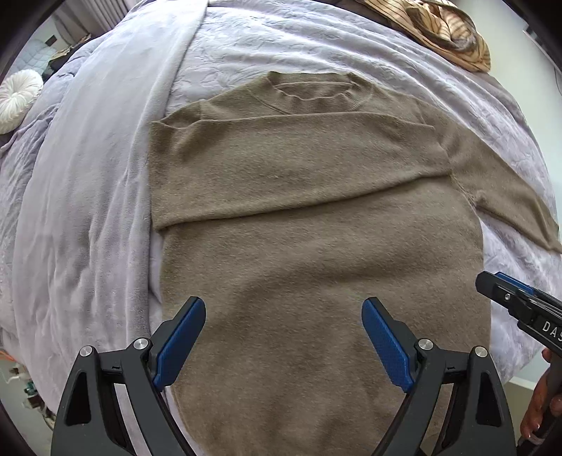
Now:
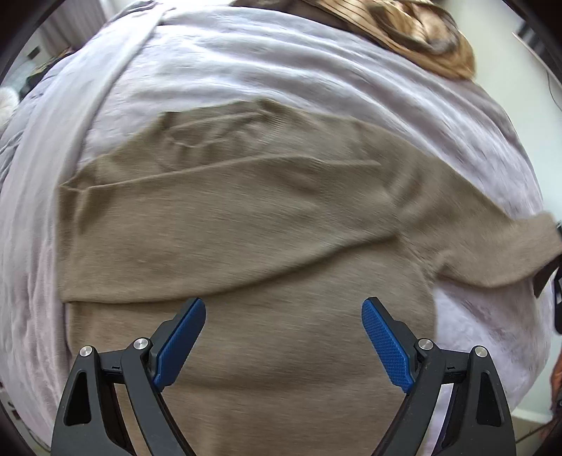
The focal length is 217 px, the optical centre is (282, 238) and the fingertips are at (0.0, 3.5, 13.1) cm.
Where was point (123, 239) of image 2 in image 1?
[248, 161]
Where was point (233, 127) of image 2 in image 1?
[334, 90]
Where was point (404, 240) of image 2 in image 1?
[454, 178]
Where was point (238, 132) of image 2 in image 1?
[340, 94]
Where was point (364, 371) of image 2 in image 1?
[446, 263]
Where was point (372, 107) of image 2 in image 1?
[422, 89]
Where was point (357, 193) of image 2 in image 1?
[424, 144]
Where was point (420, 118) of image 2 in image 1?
[454, 100]
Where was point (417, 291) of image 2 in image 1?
[467, 212]
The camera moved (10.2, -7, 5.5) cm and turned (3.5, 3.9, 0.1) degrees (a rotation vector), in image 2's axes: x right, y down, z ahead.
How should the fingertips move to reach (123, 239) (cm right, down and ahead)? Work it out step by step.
Same point in image 1: (248, 161)
Lens distortion: too large to triangulate
Estimated depth ≈ 17.2 cm
Right of the camera ≈ -15.7 cm
Down from the camera ≈ 0.1 cm
From the fingertips = (right, down, depth) - fingertips = (-15.7, 0.1, 17.2) - (0.0, 3.5, 13.1) = (-15.7, -3.4, 4.1) cm
Between the fingers? no
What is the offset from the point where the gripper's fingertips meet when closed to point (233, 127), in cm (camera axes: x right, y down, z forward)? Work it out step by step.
Same point in image 1: (334, 90)
Lens distortion: too large to triangulate
Estimated depth ≈ 19.1 cm
Right of the camera ≈ -4.8 cm
Down from the camera ≈ -11.0 cm
From the fingertips = (right, down, depth) - fingertips = (-4.8, -11.0, 19.1) - (0.0, 3.5, 13.1) = (-4.8, -14.5, 6.0) cm
Between the fingers? no
